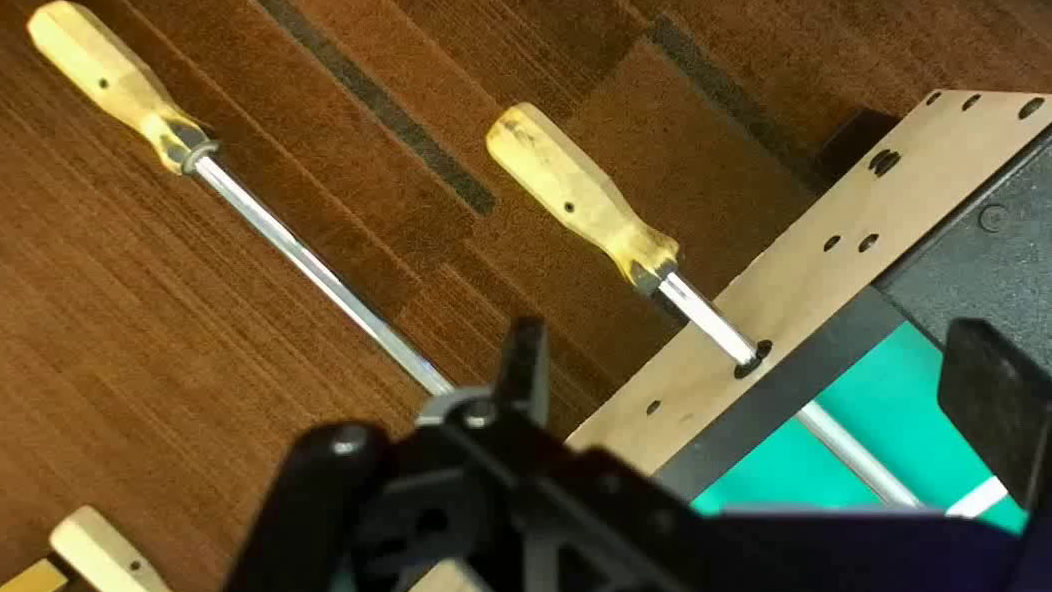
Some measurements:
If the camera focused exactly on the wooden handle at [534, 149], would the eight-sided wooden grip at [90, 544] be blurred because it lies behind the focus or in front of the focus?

Behind the focus

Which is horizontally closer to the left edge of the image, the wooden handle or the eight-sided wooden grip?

The eight-sided wooden grip

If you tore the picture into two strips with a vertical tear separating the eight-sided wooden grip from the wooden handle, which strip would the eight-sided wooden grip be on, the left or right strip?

Left

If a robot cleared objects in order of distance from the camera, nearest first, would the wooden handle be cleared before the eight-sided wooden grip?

Yes

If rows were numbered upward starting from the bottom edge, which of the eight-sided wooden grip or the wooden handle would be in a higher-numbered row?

The wooden handle

